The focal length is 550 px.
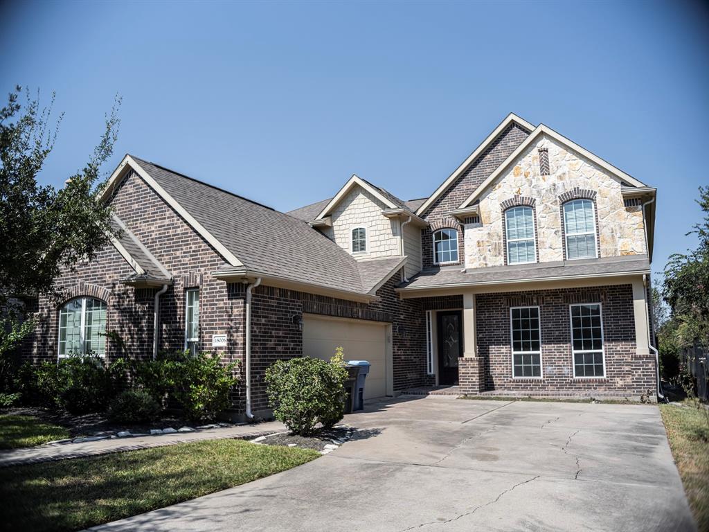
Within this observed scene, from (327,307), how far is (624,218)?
9194mm

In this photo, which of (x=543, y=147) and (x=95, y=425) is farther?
(x=543, y=147)

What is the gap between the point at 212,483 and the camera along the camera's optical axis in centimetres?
682

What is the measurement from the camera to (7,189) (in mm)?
9906

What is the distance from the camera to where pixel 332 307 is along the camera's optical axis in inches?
572

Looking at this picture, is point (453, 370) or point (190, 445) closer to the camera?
point (190, 445)

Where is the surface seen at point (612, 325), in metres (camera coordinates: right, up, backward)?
(7.53, -1.75, -16.17)

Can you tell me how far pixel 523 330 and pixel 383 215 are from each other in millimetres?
5997

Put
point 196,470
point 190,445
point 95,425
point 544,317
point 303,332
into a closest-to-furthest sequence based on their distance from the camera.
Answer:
point 196,470 → point 190,445 → point 95,425 → point 303,332 → point 544,317

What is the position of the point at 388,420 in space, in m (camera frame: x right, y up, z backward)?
(0.74, -3.33, -11.90)

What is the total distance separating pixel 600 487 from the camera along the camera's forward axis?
6.57 metres

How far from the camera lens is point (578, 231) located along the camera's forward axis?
55.7 feet

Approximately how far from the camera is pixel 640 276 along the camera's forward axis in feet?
49.6

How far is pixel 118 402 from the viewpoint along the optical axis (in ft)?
35.8

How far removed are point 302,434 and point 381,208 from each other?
36.4ft

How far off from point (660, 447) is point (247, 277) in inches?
321

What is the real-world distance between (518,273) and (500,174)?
3420 millimetres

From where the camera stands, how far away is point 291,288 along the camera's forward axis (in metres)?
13.1

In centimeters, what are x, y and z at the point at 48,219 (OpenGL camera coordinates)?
(-564, 85, -1020)

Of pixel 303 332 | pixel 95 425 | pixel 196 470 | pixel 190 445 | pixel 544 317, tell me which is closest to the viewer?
pixel 196 470

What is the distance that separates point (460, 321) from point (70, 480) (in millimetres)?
14588

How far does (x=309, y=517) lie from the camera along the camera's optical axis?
18.5 ft

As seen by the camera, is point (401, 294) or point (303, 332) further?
point (401, 294)
